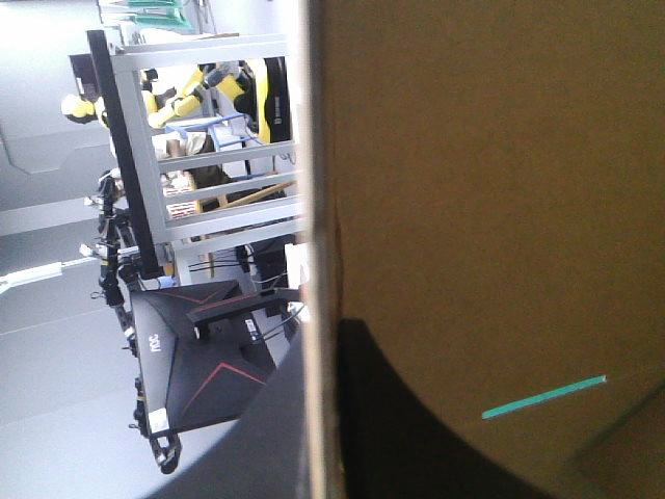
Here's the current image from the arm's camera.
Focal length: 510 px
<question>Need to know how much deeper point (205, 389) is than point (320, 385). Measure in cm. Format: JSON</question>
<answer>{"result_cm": 127}</answer>
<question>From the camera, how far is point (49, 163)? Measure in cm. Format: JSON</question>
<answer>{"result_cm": 393}</answer>
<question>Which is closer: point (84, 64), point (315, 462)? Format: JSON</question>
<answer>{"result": "point (315, 462)"}</answer>
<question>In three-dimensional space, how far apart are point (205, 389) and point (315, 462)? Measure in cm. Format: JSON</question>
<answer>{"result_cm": 139}</answer>
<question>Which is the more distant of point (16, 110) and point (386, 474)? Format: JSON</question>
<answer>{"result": "point (16, 110)"}</answer>
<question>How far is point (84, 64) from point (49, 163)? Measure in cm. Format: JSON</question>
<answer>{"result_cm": 87}</answer>
